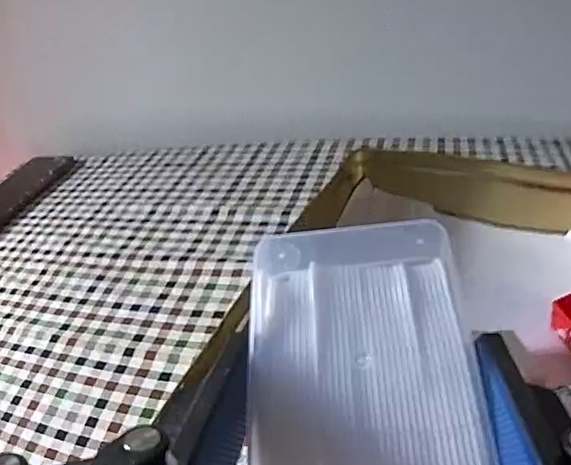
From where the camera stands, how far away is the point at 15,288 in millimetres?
321

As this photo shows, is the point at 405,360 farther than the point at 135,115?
No

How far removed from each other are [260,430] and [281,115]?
0.41m

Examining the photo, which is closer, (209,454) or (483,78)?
(209,454)

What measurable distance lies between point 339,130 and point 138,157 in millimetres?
210

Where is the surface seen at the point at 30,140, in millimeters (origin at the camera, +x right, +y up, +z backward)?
(-325, 110, -552)

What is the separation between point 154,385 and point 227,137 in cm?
31.6

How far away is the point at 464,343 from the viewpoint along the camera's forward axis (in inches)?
4.08

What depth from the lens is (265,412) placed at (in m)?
0.10

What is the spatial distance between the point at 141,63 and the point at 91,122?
100 millimetres

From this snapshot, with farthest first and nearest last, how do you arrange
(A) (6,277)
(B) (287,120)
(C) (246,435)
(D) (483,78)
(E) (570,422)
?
(B) (287,120) > (D) (483,78) > (A) (6,277) > (C) (246,435) > (E) (570,422)

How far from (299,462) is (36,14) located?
0.55 meters

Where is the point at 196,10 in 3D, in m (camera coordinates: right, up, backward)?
(-0.091, 0.210, -0.431)

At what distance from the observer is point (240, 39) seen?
43.9 centimetres

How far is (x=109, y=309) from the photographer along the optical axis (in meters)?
0.29

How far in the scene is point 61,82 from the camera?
0.50 m

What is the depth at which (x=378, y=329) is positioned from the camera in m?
0.11

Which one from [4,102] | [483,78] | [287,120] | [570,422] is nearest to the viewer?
[570,422]

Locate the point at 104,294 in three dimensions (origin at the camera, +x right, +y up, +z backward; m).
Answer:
(-0.118, -0.040, -0.301)

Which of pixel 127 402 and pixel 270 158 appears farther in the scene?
pixel 270 158

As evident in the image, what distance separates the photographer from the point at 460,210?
299mm

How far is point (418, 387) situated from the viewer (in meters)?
0.10

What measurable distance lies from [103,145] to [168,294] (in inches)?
12.06
